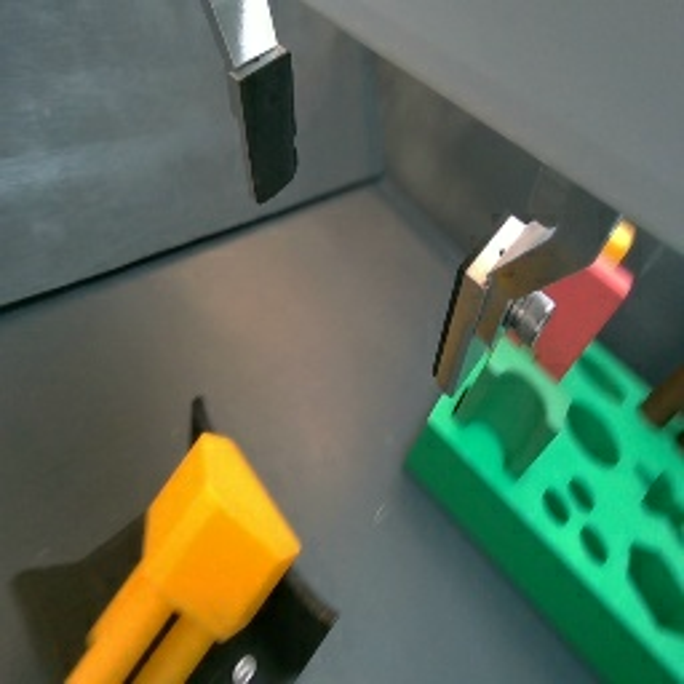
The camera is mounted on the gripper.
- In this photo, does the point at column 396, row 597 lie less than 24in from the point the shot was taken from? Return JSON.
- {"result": true}
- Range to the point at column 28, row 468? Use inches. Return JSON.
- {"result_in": 10.5}
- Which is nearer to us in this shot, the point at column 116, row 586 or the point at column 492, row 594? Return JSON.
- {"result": "point at column 116, row 586"}
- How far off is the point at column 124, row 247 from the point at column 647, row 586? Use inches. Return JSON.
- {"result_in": 19.2}
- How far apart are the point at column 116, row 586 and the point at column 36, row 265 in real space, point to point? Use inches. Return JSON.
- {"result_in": 8.1}
